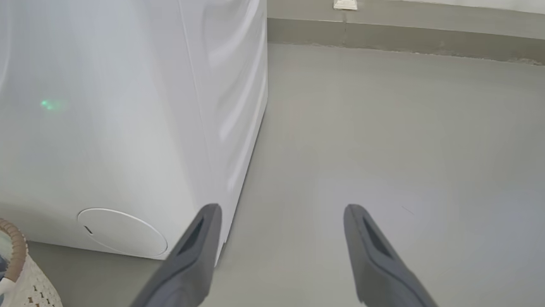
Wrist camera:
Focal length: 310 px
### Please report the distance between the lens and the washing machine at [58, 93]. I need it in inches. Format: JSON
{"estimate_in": 8.7}

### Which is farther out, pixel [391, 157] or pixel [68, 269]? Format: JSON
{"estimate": "pixel [391, 157]"}

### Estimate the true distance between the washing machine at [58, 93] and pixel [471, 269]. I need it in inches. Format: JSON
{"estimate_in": 19.8}

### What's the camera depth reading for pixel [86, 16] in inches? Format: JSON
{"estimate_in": 7.0}

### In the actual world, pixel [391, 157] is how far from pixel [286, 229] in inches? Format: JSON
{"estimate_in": 10.0}

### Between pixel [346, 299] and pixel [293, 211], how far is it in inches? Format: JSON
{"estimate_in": 5.9}

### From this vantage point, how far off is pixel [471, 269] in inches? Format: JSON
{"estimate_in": 16.2}

